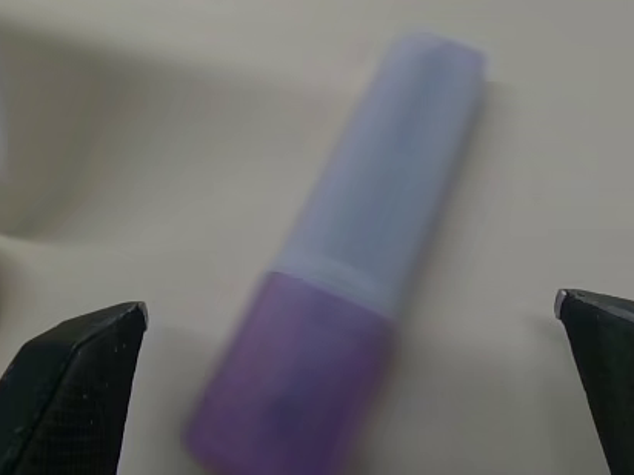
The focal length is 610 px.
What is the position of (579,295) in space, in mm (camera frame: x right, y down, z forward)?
(42, 9, 99)

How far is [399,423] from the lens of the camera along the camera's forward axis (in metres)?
0.110

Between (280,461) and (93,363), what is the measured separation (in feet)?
0.122

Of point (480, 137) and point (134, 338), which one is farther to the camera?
point (480, 137)

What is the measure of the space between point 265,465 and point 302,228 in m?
0.051

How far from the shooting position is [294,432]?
100 millimetres

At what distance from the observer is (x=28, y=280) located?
0.129 meters

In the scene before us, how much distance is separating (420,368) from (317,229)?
0.113 feet

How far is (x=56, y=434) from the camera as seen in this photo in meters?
0.066

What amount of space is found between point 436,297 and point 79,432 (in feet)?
0.253

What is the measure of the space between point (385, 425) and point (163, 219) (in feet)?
0.221

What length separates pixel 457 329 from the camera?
121 mm

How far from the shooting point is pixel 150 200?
0.463ft

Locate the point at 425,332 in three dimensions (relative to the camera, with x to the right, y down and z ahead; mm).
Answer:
(21, 19, 121)

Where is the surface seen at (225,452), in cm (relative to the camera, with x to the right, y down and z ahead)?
(-1.5, 3.6, 9.9)

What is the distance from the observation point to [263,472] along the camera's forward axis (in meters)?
0.097

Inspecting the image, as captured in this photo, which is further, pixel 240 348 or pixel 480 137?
pixel 480 137

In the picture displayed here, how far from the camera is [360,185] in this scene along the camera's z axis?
0.433 ft

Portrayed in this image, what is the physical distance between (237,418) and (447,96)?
9.1 centimetres

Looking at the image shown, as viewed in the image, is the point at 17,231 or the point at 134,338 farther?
the point at 17,231

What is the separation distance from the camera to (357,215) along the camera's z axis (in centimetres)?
12.7
